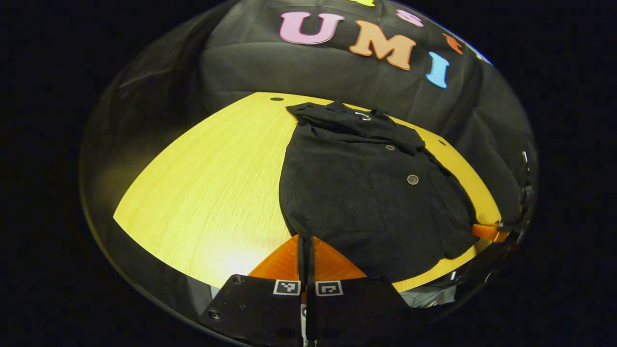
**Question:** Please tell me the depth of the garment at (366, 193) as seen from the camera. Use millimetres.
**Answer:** The depth is 200 mm.

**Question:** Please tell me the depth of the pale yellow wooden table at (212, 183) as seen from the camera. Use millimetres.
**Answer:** The depth is 169 mm.

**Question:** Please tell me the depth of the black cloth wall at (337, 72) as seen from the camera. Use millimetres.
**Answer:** The depth is 572 mm.

